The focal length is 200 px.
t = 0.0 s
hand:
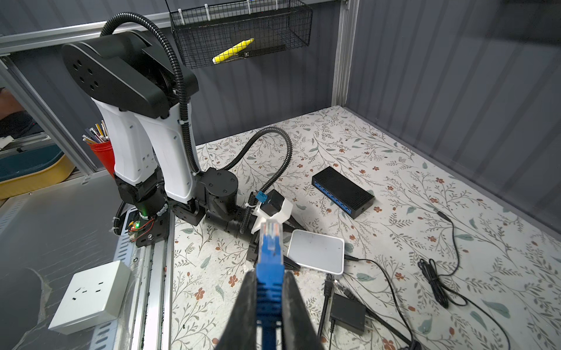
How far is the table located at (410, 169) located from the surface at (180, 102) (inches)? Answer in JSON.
{"answer_in": 22.9}
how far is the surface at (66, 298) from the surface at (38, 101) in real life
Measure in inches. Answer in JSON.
{"answer_in": 21.1}
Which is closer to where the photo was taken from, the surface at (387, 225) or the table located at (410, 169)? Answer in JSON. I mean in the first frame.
{"answer": "surface at (387, 225)"}
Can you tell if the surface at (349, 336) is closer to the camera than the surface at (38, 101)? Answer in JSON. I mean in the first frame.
{"answer": true}
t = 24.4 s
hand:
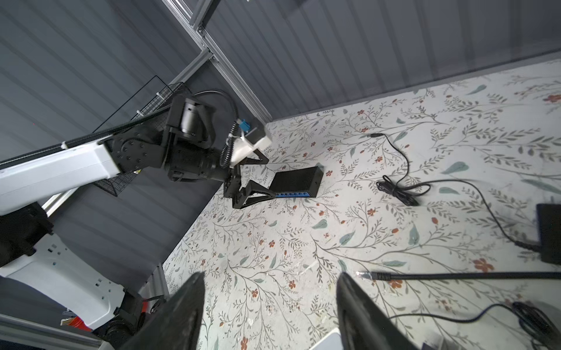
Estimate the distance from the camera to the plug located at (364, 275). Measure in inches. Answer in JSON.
{"answer_in": 11.2}
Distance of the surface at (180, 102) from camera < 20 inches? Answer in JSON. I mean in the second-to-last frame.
{"answer": true}
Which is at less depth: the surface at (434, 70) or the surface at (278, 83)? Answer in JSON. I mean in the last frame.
{"answer": "surface at (434, 70)"}
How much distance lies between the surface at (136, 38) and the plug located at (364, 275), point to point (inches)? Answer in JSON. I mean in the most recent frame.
{"answer_in": 35.8}
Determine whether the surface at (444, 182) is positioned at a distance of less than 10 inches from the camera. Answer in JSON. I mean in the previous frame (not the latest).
{"answer": false}
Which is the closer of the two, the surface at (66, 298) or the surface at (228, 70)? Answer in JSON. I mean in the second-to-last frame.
{"answer": "surface at (66, 298)"}
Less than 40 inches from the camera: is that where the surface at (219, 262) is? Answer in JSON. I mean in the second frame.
{"answer": true}
